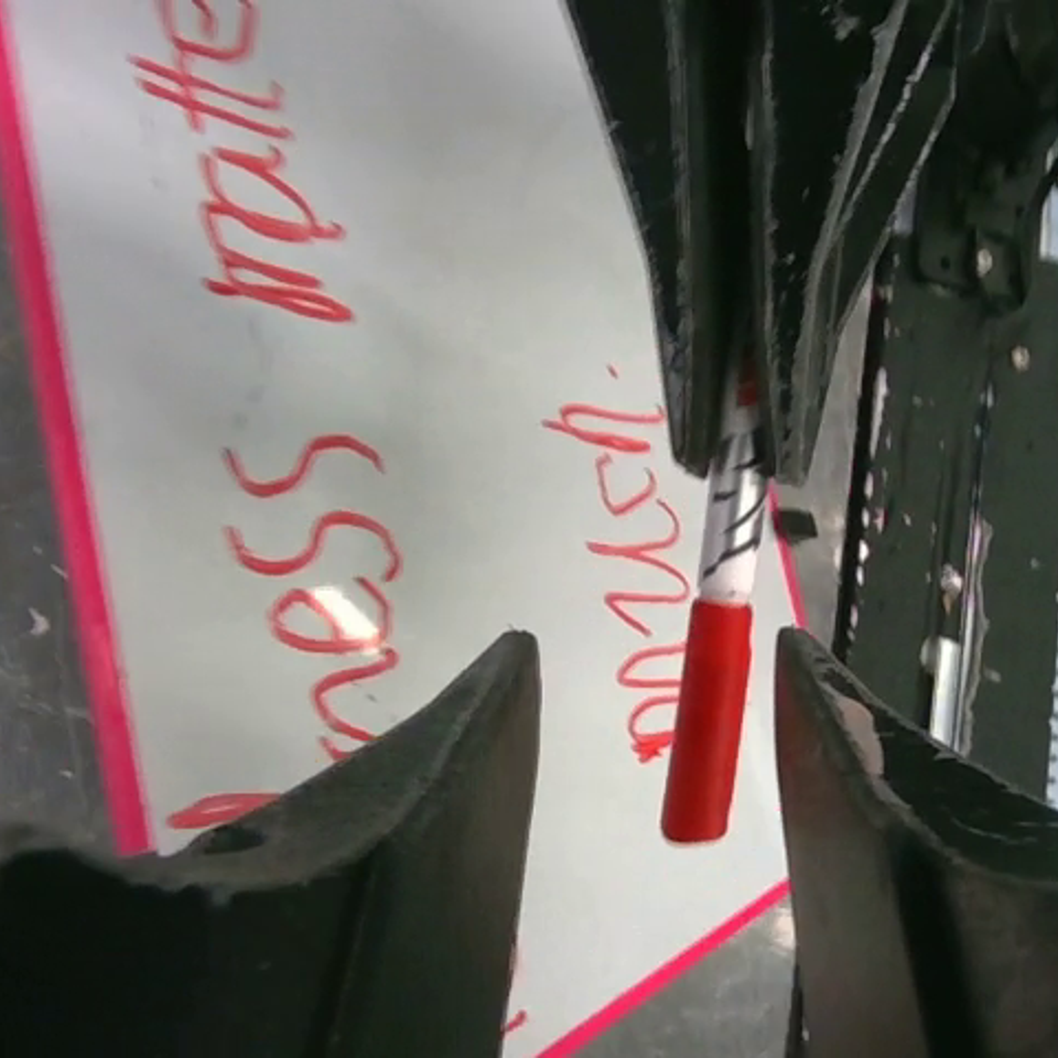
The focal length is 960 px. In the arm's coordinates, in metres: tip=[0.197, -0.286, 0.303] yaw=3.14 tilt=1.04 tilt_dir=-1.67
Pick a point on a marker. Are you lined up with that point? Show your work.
Marker: at (717, 655)
Going straight down, the gripper lands at: (572, 663)
Error right in the picture ~ 0.012 m
Error up in the picture ~ -0.001 m
Picture right, in the arm's axes = (cos(yaw), sin(yaw)) = (cos(3.14), sin(3.14)) = (-1.000, 0.002)
Picture up, in the arm's axes = (-sin(yaw), cos(yaw)) = (-0.002, -1.000)
Move = error right * picture right + error up * picture up = 0.012 * (-1.000, 0.002) + (-0.001) * (-0.002, -1.000) = (-0.012, 0.001) m
Goal = tip + move = (0.197, -0.286) + (-0.012, 0.001) = (0.185, -0.285) m
Distance to move = sqrt((-0.012)**2 + 0.001**2) = 0.012 m
Lined up (within 0.02 m)? 0.012 < 0.02, so yes
